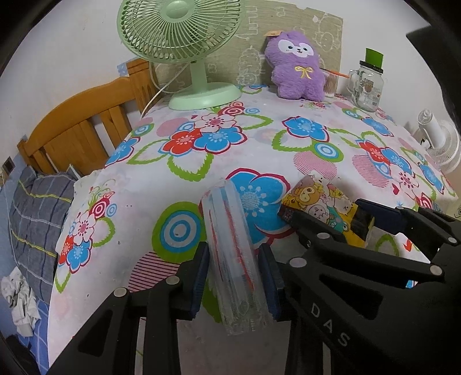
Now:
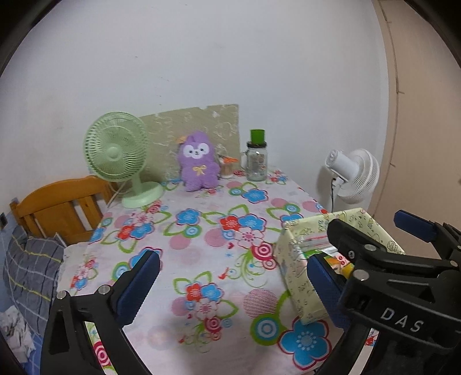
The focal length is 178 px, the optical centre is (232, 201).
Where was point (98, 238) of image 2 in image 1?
[124, 155]
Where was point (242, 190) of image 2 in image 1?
[358, 115]
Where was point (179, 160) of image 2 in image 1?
[268, 57]
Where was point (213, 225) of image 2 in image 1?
[355, 149]
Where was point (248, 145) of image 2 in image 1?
[362, 63]
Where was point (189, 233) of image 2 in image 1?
[324, 153]
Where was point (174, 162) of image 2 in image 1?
[253, 63]
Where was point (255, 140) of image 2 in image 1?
[371, 61]
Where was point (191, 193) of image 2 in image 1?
[288, 100]
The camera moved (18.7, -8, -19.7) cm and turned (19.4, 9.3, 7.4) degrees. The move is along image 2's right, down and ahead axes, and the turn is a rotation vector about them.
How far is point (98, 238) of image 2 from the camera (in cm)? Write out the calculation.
Match in image 1: (124, 155)
Lens distortion: too large to triangulate
Estimated depth ≈ 40.8 cm
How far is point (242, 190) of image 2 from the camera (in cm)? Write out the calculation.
Match in image 1: (358, 115)
Lens distortion: too large to triangulate
Estimated depth ≈ 60.2 cm
